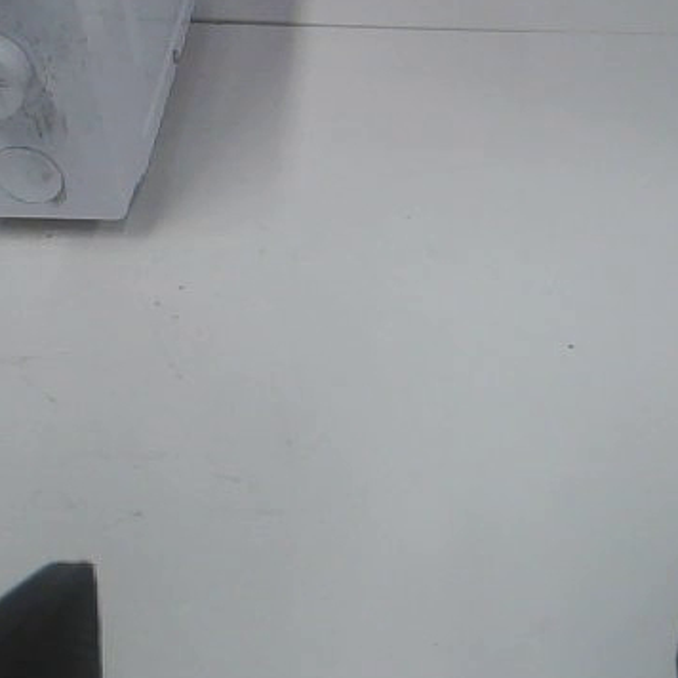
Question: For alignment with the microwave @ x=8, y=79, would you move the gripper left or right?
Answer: The microwave @ x=8, y=79? left.

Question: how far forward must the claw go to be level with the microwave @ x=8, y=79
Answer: 36.0 centimeters or so.

